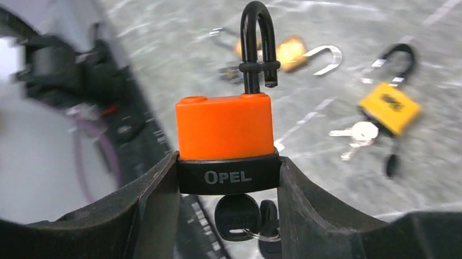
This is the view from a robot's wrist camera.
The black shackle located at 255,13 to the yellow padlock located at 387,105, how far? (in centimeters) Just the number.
20.9

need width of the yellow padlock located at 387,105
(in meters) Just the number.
0.045

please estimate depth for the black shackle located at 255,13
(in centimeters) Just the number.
13.0

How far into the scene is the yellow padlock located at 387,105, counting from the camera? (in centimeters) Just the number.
28.8

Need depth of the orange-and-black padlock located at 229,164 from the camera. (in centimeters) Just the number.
12.9

